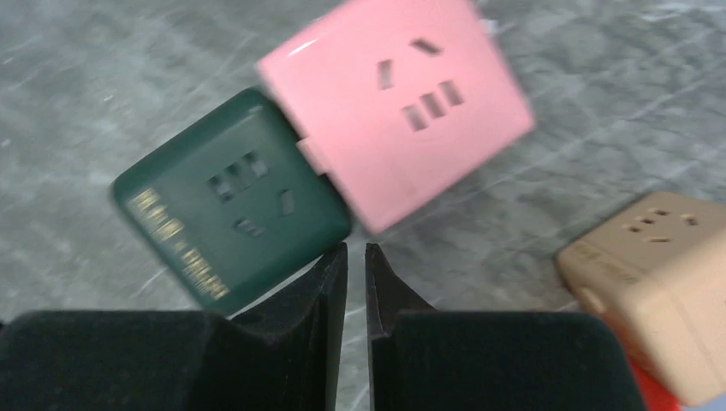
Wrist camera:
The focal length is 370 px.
1. Work out how far pixel (514, 68) is from the camera's viewpoint.
16.1 centimetres
2. From pixel (435, 104), how far is pixel (458, 24)?
2.2 centimetres
3. Where along the depth axis is pixel (458, 24), counting from the camera?
10.0 centimetres
4. Estimate depth: pixel (440, 265).
18.1 centimetres
5. Not the pixel distance, the real one: how far is pixel (604, 296) from pixel (514, 68)?
10.1 centimetres
6. Please compute the straight-line distance between pixel (414, 297) and pixel (699, 345).
11.4 centimetres
7. Could you estimate how far pixel (604, 296) is from the camera?
14.3 centimetres
8. is the camera less than 20 centimetres away from pixel (414, 297)
Reply YES or NO.
YES
